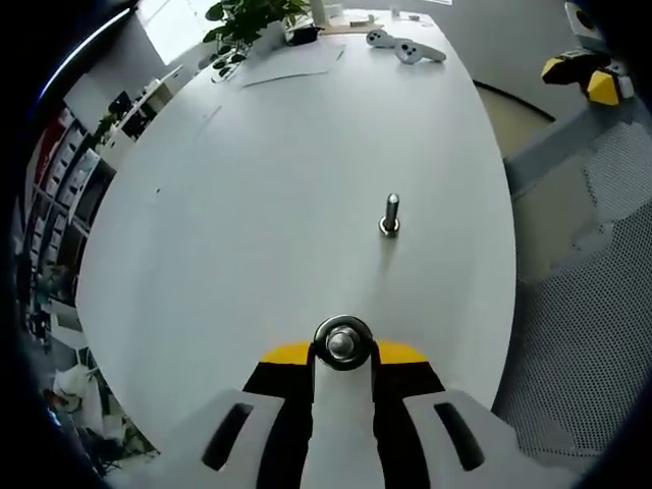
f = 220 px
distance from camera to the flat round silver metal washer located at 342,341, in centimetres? That's 12.7 centimetres.
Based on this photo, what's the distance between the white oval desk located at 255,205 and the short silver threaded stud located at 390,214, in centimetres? approx 16.8 centimetres
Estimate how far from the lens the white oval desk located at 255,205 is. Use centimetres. Approximately 24.9 centimetres.
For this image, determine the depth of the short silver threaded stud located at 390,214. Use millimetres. Roughly 170 millimetres.
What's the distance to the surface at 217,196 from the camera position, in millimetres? Around 268 millimetres.
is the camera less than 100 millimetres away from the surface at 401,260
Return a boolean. false
